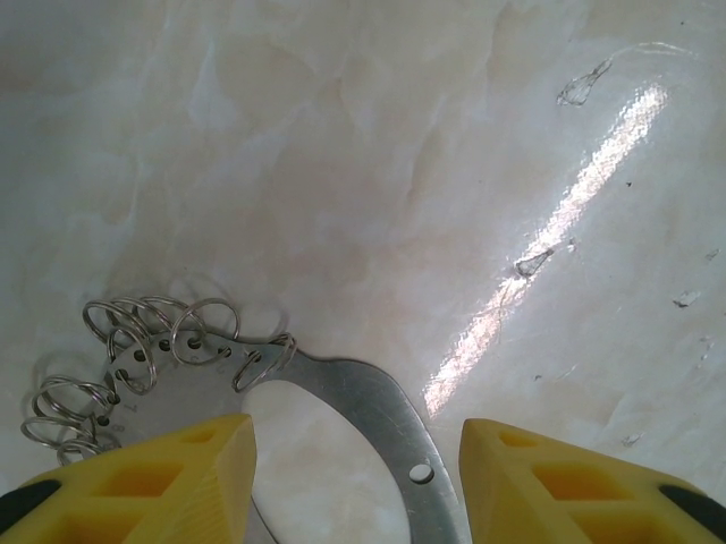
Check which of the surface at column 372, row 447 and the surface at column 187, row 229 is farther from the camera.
The surface at column 372, row 447.
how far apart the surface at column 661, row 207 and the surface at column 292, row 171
11.3cm.
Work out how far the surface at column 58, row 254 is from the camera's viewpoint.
13.4cm.
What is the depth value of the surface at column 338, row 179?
13.0cm.
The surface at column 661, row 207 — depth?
13.5cm.
